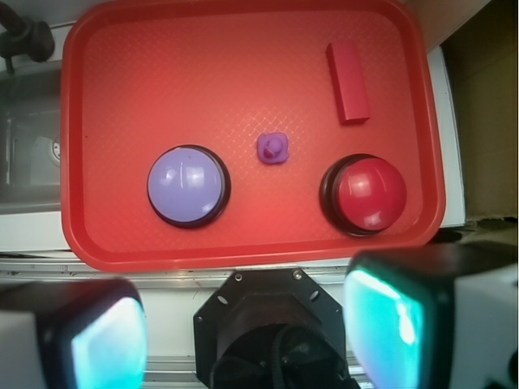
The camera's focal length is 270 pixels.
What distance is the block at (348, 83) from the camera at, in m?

approximately 0.285 m

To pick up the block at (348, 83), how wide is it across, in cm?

approximately 3.3 cm

